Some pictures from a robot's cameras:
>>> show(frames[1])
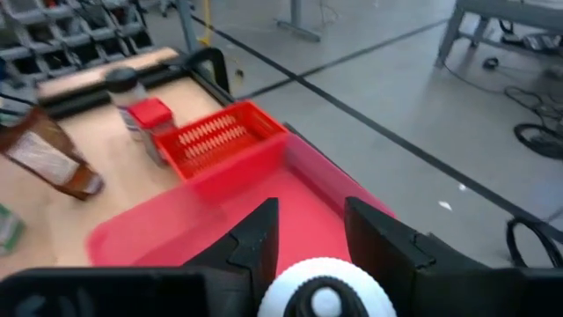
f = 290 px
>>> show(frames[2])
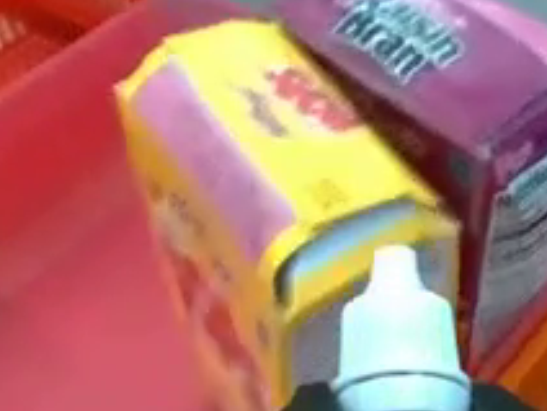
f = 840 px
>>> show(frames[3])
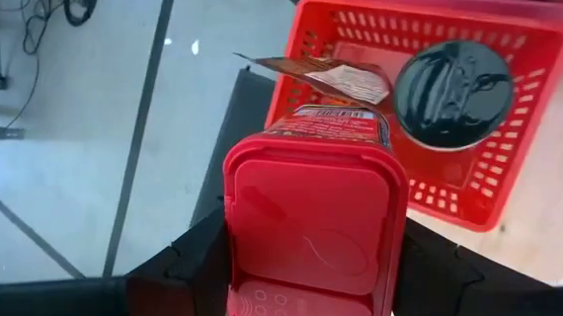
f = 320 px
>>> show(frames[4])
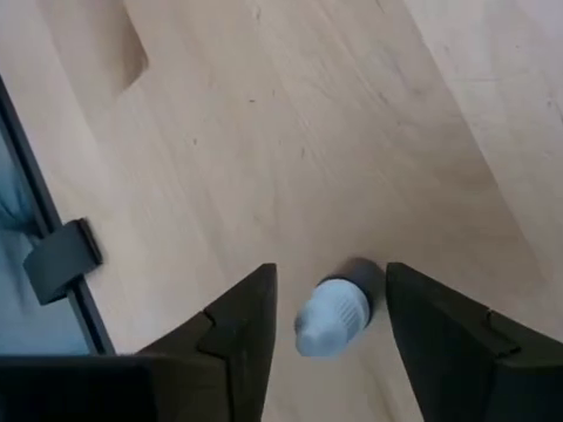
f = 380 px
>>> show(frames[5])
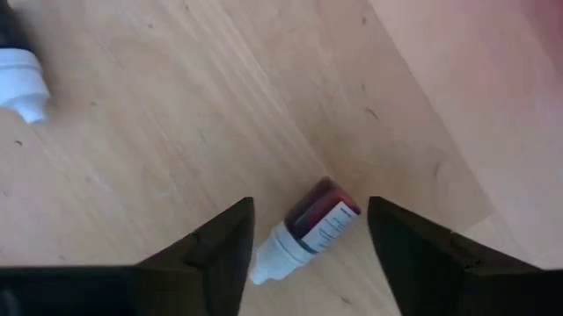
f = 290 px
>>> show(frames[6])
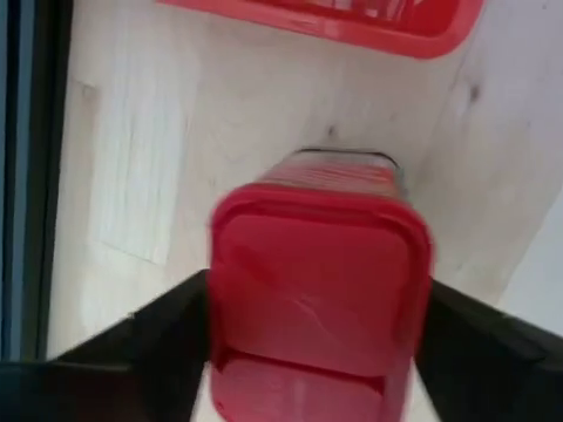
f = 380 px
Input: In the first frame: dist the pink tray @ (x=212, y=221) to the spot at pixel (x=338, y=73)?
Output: roughly 2.23 meters
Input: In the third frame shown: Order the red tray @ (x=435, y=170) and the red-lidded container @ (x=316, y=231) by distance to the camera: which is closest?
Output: Closer: the red-lidded container
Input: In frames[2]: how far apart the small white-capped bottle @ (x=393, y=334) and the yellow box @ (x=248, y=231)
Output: Just about 0.05 meters.
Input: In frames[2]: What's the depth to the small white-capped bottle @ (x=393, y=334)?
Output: About 0.10 meters from the camera.
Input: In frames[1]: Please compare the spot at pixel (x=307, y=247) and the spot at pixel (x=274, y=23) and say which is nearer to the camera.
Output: Looks like the spot at pixel (x=307, y=247).
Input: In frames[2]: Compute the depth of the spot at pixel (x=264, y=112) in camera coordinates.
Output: Roughly 0.16 meters.
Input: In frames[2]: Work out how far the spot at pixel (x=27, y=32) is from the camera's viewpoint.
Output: It's 0.41 meters away.
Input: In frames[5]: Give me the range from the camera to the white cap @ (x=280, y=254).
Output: Roughly 0.10 meters from the viewpoint.
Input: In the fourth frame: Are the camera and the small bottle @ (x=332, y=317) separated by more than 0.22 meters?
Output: Nope.
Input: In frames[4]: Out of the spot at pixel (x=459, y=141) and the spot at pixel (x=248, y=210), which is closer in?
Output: The spot at pixel (x=459, y=141) is nearer.
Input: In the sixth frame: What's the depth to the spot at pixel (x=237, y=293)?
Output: I'd say 0.08 meters.
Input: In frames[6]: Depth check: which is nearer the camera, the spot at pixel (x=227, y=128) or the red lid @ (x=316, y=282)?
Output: It looks like the red lid @ (x=316, y=282) is nearer.
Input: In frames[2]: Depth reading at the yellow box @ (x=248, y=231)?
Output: Estimated at 0.15 meters.
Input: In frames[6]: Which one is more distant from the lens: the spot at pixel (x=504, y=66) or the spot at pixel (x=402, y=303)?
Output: The spot at pixel (x=504, y=66) is farther.
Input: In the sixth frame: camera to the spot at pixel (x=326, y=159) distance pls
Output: Roughly 0.13 meters from the viewpoint.
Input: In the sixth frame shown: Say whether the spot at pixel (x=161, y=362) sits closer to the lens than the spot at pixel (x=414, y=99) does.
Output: Yep.
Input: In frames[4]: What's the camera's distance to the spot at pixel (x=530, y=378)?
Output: Its depth is about 0.05 meters.
